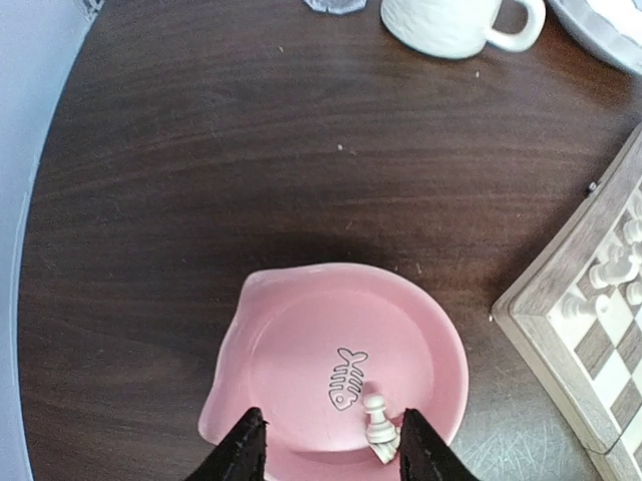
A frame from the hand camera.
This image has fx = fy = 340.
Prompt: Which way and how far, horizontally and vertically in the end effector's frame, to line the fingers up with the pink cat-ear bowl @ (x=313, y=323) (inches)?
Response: left 0.5, down 1.1

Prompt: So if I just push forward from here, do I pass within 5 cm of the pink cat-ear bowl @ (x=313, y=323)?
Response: Yes

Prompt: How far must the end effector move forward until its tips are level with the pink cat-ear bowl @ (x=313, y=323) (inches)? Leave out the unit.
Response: 3.6

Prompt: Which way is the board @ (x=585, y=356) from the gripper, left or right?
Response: right

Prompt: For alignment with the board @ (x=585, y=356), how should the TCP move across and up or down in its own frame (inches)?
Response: right 6.4, down 1.8

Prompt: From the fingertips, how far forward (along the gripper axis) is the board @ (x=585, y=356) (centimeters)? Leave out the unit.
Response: 6.4

